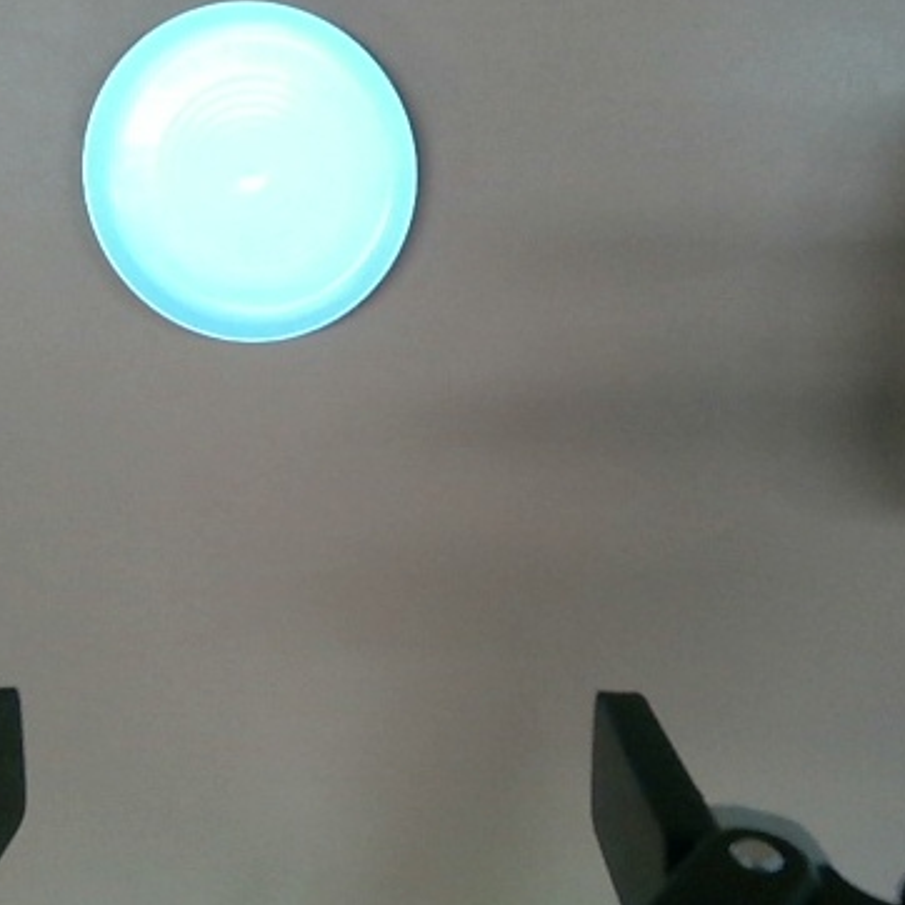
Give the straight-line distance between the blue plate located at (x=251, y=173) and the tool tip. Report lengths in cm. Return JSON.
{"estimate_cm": 43.0}
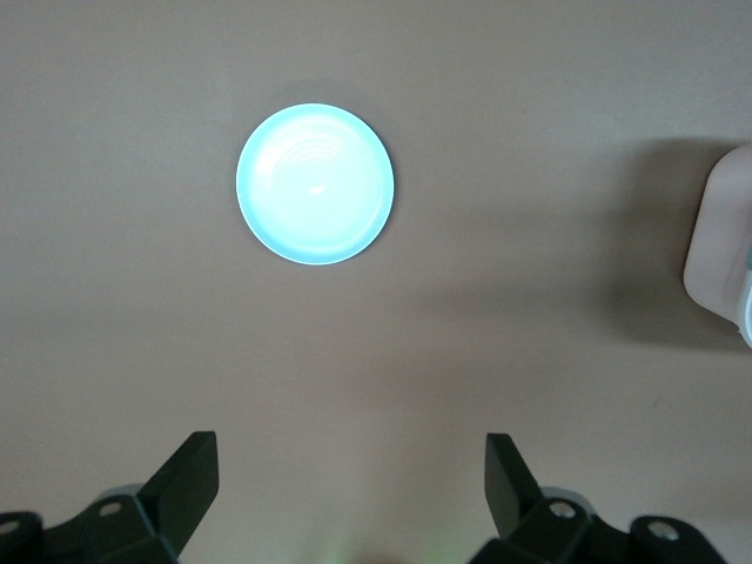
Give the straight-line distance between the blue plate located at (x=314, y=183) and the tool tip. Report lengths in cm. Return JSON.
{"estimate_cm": 43.2}
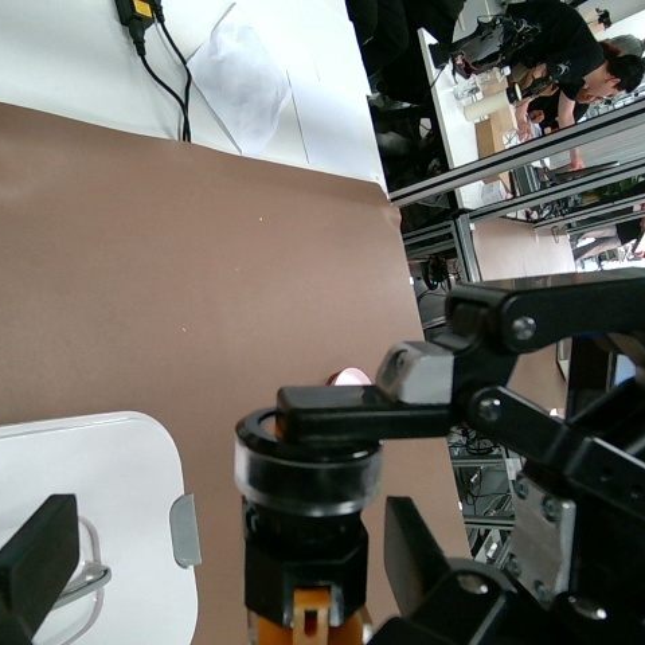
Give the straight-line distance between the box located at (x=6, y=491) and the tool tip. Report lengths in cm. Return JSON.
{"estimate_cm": 27.6}
